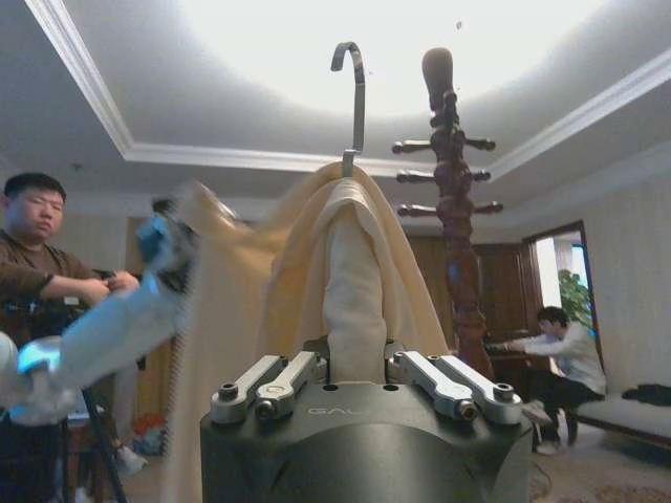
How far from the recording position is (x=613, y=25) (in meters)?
2.23

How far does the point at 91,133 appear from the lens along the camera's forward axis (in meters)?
2.92

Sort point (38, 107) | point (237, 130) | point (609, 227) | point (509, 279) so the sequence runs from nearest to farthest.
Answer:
point (38, 107), point (237, 130), point (609, 227), point (509, 279)

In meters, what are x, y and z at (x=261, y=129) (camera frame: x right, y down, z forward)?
(-0.536, -0.972, 3.201)

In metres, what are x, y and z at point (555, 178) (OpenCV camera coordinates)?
(2.350, -0.786, 4.260)

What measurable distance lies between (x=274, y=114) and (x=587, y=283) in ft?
11.79

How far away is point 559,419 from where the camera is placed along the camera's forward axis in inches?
142.40

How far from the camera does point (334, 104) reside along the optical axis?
9.451ft

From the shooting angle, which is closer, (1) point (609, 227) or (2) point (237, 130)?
(2) point (237, 130)

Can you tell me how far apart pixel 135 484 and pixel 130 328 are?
9.693ft

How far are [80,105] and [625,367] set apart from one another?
195.34 inches

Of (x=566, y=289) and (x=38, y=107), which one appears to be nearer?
(x=38, y=107)

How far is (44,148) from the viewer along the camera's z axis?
10.211 ft

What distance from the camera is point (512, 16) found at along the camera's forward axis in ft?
6.96

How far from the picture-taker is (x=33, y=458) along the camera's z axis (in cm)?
140.3

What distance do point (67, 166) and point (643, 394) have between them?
5240mm

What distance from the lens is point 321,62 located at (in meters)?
2.42

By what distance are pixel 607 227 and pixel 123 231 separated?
15.917ft

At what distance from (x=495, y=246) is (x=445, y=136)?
4428mm

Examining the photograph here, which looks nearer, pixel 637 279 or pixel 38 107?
pixel 38 107

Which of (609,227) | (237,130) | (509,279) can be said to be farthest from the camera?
(509,279)

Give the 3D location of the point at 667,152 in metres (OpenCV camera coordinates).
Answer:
(2.877, -0.865, 3.470)

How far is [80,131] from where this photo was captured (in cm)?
287.7
